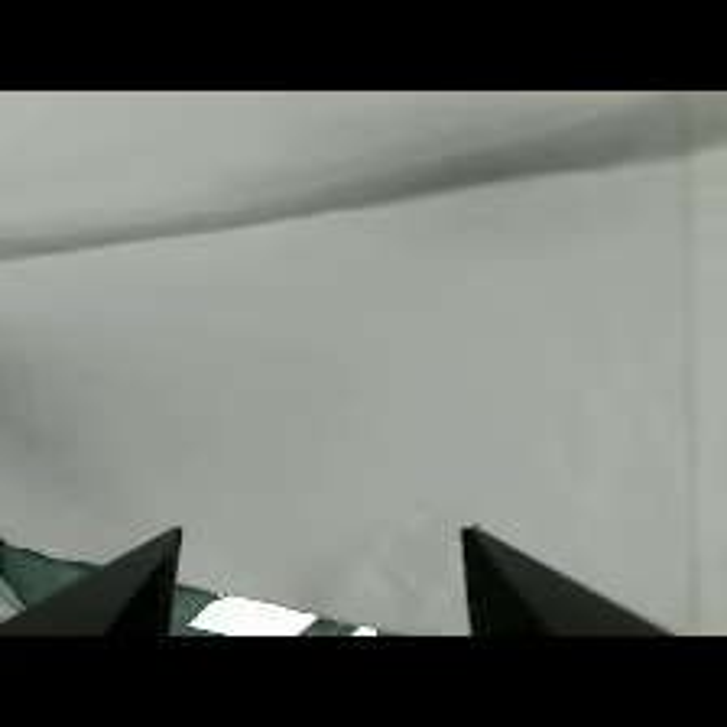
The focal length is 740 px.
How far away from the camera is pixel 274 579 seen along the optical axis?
0.36 meters

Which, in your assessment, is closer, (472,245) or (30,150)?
(472,245)

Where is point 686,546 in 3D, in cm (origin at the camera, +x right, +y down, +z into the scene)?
(12.5, 4.8, 25.1)

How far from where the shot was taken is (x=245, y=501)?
1.168 feet

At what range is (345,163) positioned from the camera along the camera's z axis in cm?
28.5

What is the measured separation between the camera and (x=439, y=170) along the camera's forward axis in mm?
265

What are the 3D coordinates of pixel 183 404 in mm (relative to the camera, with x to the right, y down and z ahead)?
(-64, 0, 362)

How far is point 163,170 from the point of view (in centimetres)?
33.2

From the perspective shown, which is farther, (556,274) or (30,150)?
(30,150)

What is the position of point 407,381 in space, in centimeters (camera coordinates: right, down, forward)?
(3.6, -0.9, 29.3)

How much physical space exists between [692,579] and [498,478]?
0.237 feet

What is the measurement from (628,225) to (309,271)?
122mm

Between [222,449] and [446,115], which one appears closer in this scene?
[446,115]

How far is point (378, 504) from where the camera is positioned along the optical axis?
315 millimetres

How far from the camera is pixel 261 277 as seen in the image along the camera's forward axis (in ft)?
1.05

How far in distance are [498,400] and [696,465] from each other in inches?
2.68

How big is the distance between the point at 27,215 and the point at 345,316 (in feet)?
0.63

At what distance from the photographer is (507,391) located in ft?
0.89

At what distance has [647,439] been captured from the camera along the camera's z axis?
24.9cm

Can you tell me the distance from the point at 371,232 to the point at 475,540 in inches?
5.59

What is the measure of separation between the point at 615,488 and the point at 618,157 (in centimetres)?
11.0
